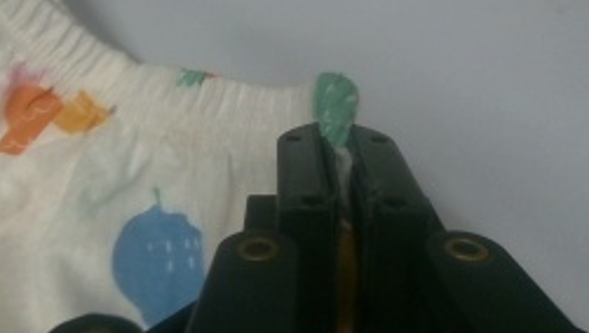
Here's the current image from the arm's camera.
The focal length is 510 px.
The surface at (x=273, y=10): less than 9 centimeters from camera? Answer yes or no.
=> No
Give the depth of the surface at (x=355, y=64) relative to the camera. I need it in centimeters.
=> I'd say 16.6 centimeters.
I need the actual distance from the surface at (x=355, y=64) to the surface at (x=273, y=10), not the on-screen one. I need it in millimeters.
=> ~36 millimeters
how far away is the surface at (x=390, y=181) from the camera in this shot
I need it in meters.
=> Around 0.089 meters.
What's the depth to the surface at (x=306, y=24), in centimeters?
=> Roughly 17.3 centimeters from the viewpoint.
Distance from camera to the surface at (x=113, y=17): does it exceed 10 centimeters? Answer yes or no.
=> Yes
